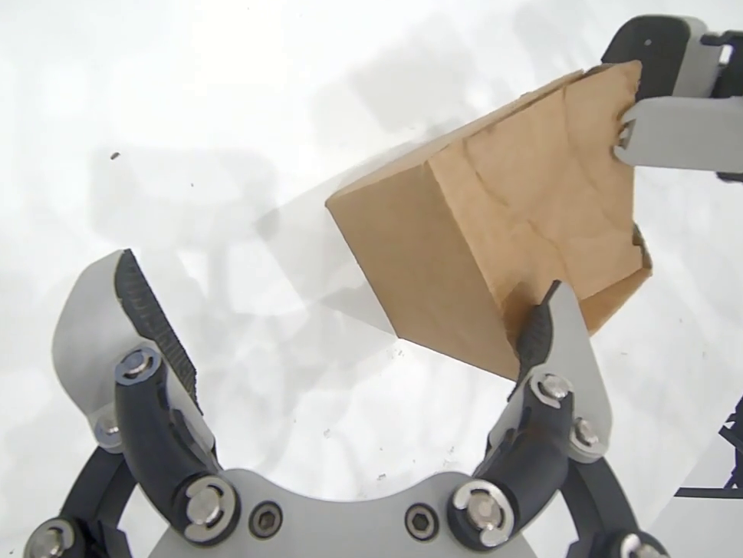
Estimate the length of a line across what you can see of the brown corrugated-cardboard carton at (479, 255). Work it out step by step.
Actual span ≈ 11.4 cm
Endpoints: (382, 306), (632, 175)
Span in the image = sqrt((632 - 382)^2 + (306 - 175)^2) = 282 px
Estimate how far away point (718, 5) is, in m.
0.320
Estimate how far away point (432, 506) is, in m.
0.059
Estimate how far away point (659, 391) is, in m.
0.281
